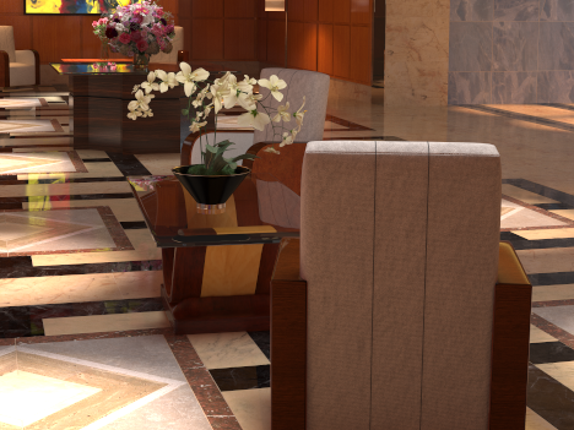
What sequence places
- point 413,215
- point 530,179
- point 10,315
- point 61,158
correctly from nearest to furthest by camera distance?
1. point 413,215
2. point 10,315
3. point 530,179
4. point 61,158

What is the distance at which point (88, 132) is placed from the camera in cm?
992

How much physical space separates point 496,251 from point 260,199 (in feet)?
6.17

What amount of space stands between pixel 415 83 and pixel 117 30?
221 inches

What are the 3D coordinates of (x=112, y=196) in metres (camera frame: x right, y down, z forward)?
(-1.22, -0.13, 7.59)

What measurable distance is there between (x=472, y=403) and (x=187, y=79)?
73.2 inches

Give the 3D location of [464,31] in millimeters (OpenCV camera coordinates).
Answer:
(2412, -2500, 14616)

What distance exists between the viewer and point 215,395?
3.83m

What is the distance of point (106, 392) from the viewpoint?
3.84 meters

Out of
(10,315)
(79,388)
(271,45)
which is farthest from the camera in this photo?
(271,45)

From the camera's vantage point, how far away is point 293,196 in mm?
4858

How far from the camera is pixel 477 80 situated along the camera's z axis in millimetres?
14805

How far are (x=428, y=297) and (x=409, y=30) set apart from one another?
11541 millimetres

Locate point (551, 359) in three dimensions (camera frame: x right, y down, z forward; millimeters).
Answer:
(1012, 549, 4229)

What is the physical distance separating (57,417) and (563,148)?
300 inches

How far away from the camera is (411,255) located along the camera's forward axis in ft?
10.0

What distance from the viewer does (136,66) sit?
10113mm

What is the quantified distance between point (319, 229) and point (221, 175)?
4.66 feet

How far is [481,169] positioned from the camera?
117 inches

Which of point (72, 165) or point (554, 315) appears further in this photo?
point (72, 165)

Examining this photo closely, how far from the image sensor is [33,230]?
6.45m

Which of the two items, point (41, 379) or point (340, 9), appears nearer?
point (41, 379)

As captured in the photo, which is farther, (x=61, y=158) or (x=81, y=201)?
(x=61, y=158)
